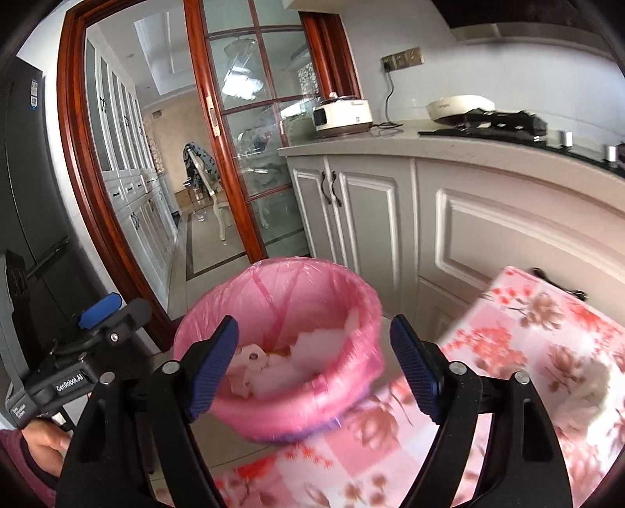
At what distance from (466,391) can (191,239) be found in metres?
3.199

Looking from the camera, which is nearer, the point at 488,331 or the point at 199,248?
the point at 488,331

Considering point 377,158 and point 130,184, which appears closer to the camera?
point 377,158

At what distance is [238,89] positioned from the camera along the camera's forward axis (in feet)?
3.246

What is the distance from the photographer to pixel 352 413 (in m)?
0.207

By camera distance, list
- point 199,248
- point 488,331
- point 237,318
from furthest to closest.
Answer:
1. point 199,248
2. point 237,318
3. point 488,331

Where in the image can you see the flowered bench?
[539,332]

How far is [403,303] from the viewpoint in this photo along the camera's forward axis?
74.3 centimetres

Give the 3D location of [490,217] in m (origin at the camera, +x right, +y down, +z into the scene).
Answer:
(0.329, -0.077, 0.358)

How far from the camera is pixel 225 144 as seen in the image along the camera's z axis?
1037mm

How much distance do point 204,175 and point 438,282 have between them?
7.543ft

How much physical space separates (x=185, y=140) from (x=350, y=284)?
5.502 m

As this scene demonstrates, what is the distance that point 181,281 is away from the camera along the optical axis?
187.7 centimetres

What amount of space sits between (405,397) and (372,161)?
1.829 ft

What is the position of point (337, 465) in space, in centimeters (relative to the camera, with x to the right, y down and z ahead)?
(2.1, 19.1, 16.0)

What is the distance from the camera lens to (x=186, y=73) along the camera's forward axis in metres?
2.844

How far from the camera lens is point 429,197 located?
47.8cm

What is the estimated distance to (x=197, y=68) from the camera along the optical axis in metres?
0.799
